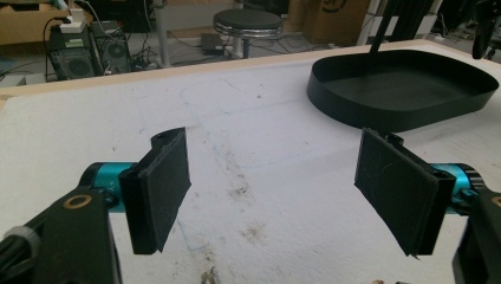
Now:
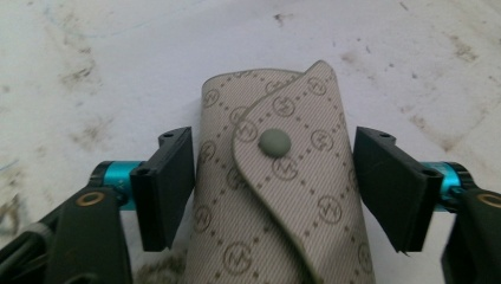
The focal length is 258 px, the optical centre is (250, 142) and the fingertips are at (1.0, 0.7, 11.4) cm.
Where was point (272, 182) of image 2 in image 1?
out of view
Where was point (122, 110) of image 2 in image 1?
[270, 219]
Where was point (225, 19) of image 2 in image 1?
[325, 165]
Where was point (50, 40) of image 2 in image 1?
[218, 166]
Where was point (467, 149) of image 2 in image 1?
out of view
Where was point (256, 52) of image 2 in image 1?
[352, 190]
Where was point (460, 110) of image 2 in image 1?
out of view
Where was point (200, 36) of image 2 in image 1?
[311, 174]
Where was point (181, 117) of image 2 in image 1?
[309, 229]
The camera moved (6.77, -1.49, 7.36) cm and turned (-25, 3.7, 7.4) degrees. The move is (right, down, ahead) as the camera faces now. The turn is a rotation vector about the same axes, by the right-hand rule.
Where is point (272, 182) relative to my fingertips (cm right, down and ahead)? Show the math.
Same point in image 1: out of view, so can't triangulate
Estimated depth ≈ 7.7 cm
Right of the camera = (x − centre x) × depth ÷ focal length = (272 − 250) × 7.7 ÷ 258 = 0.7 cm
Down from the camera = (y − centre y) × depth ÷ focal length = (182 − 142) × 7.7 ÷ 258 = 1.2 cm
From the fingertips = (right, down, depth) − fingertips = (0.7, 1.2, 7.7) − (1.0, 0.7, 11.4) = (-0.3, 0.5, -3.7) cm
Between the fingers? maybe
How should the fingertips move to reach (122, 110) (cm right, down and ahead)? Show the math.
Same point in image 1: (270, 219)
Lens distortion: small
Without the rotation = (270, 219) rotated by (25, -3.7, -7.4) degrees = (255, 102)
Parallax in x = 255 − 122 = 133 px
Pixels from centre = 255 − 250 = 5 px
Depth = (focal length × move right − pixels from centre × move ahead) ÷ parallax = (258 × 6.77 − 5 × 7.36) ÷ 133 = (1746.66 − 36.8) ÷ 133 = 1709.86 ÷ 133 = 12.9 cm
Right of the camera = (x − centre x) × depth ÷ focal length = (122 − 250) × 12.9 ÷ 258 = -6.4 cm
Down from the camera = (y − centre y) × depth ÷ focal length = (110 − 142) × 12.9 ÷ 258 = -1.6 cm
From the fingertips = (right, down, depth) − fingertips = (-6.4, -1.6, 12.9) − (1.0, 0.7, 11.4) = (-7.4, -2.3, 1.5) cm
Between the fingers? no
